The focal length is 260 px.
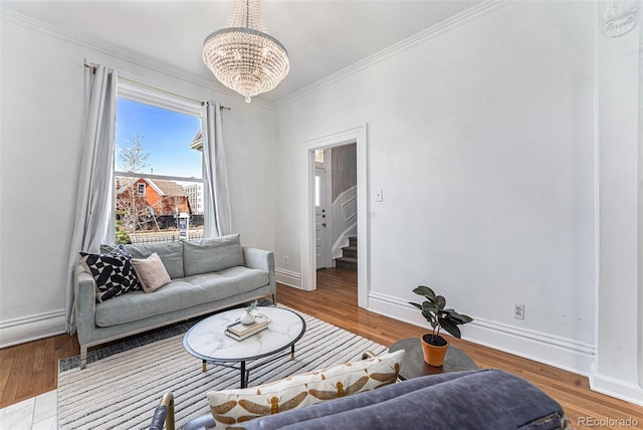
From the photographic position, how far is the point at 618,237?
164 centimetres

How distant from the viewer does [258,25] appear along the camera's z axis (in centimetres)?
226

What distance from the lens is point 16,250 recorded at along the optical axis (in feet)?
7.77

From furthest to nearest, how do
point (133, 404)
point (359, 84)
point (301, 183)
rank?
1. point (301, 183)
2. point (359, 84)
3. point (133, 404)

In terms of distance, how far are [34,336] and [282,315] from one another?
2.43 meters

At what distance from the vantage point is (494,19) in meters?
2.23

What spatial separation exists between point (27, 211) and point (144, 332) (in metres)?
1.56

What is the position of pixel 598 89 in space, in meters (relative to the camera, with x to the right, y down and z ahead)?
(1.84, -0.83, 1.72)

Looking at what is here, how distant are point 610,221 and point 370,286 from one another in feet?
6.89

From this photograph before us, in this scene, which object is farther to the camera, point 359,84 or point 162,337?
point 359,84

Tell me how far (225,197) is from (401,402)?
11.8 feet

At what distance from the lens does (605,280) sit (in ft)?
5.50

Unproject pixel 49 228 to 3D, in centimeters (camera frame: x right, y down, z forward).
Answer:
(-265, 13, 252)

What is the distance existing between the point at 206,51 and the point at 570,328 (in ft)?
11.1

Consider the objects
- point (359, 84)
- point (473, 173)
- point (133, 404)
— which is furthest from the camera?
point (359, 84)

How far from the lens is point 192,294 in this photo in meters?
2.51

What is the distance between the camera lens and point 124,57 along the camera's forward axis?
2932mm

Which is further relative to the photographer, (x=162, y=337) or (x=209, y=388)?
(x=162, y=337)

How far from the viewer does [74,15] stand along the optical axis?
2.40 m

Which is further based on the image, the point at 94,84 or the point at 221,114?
the point at 221,114

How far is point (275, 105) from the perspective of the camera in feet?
14.1

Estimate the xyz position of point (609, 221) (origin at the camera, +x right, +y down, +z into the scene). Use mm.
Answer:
(1861, 42, 1672)

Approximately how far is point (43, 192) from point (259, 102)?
285cm
